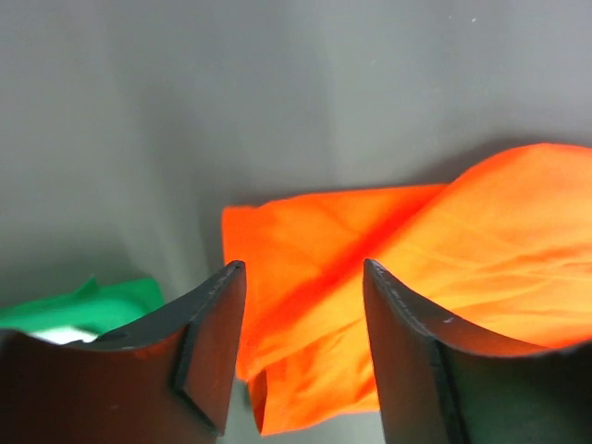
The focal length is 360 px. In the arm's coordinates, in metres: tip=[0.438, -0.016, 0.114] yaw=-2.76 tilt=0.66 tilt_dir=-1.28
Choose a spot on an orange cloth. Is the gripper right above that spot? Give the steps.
Orange cloth: pixel (492, 244)
Spot straight below the gripper: (295, 224)
Gap right in the picture ≈ 0.128 m
Gap up in the picture ≈ -0.016 m
Picture right, in the arm's axes = (cos(yaw), sin(yaw)) = (cos(-2.76), sin(-2.76)) = (-0.928, -0.372)
Picture up, in the arm's axes = (-sin(yaw), cos(yaw)) = (0.372, -0.928)
Move = gap right × picture right + gap up × picture up = 0.128 × (-0.928, -0.372) + (-0.016) × (0.372, -0.928) = (-0.125, -0.033) m
Target = tip + move = (0.438, -0.016) + (-0.125, -0.033) = (0.313, -0.049) m
Distance to move = √((-0.125)² + (-0.033)²) = 0.129 m
Lined up (within 0.02 m)? 0.129 ≥ 0.02, so no
